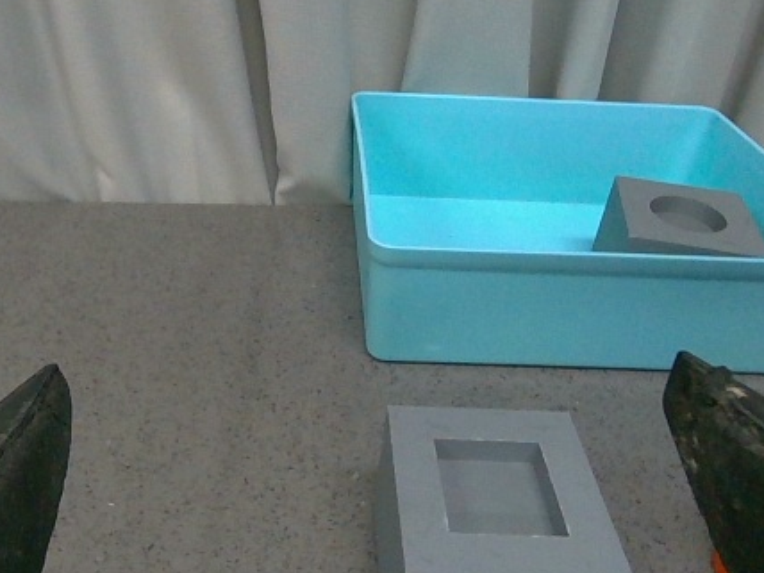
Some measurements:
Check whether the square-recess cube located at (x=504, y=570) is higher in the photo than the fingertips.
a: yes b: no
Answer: b
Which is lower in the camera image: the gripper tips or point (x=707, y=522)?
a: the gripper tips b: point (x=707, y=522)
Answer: b
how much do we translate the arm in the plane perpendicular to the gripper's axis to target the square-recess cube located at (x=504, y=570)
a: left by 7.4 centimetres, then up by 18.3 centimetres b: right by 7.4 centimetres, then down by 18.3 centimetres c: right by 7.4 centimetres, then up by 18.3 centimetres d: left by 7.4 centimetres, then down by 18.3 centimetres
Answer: b
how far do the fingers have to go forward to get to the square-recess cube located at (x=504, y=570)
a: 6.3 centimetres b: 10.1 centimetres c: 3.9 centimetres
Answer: b
